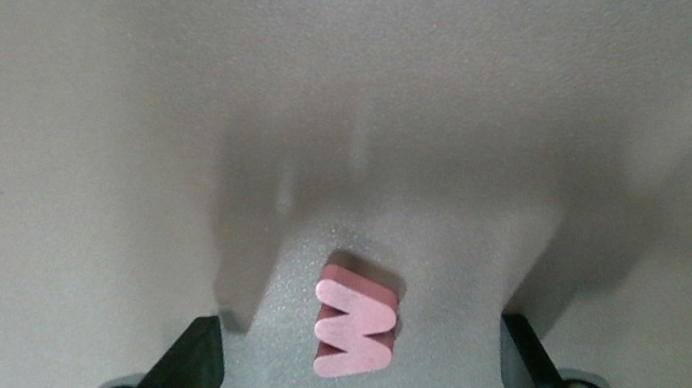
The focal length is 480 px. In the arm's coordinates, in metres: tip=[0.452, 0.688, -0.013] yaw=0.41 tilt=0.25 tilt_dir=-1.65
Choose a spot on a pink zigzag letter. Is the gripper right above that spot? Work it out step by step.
Pink zigzag letter: pixel (357, 321)
Going straight down, the gripper lands at: (362, 321)
Error right in the image ≈ 0.003 m
Error up in the image ≈ 0.017 m
Image right, in the arm's axes = (cos(yaw), sin(yaw)) = (cos(0.41), sin(0.41)) = (0.917, 0.399)
Image up, in the arm's axes = (-sin(yaw), cos(yaw)) = (-0.399, 0.917)
Move = error right × image right + error up × image up = 0.003 × (0.917, 0.399) + 0.017 × (-0.399, 0.917) = (-0.004, 0.017) m
Goal = tip + move = (0.452, 0.688) + (-0.004, 0.017) = (0.448, 0.705) m
Distance to move = √((-0.004)² + 0.017²) = 0.017 m
Lined up (within 0.02 m)? 0.017 < 0.02, so yes
